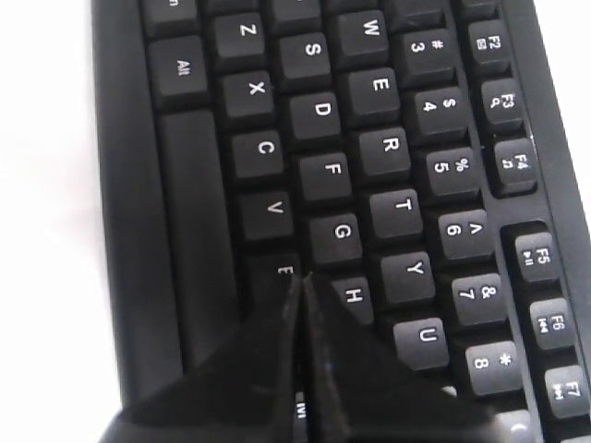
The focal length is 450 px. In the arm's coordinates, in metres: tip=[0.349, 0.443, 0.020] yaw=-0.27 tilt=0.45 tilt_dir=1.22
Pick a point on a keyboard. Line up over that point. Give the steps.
Keyboard: at (370, 143)
Going straight down, the gripper lands at: (298, 323)
Gap right in the picture: about 0.021 m
Gap up in the picture: about 0.054 m
Picture right, in the arm's axes = (cos(yaw), sin(yaw)) = (cos(-0.27), sin(-0.27)) = (0.964, -0.267)
Picture up, in the arm's axes = (-sin(yaw), cos(yaw)) = (0.267, 0.964)
Move = gap right * picture right + gap up * picture up = 0.021 * (0.964, -0.267) + 0.054 * (0.267, 0.964) = (0.035, 0.046) m
New position = tip + move = (0.349, 0.443) + (0.035, 0.046) = (0.384, 0.489) m
Distance to move = sqrt(0.035^2 + 0.046^2) = 0.058 m
Already lined up (within 0.02 m)? 0.058 >= 0.02, so no
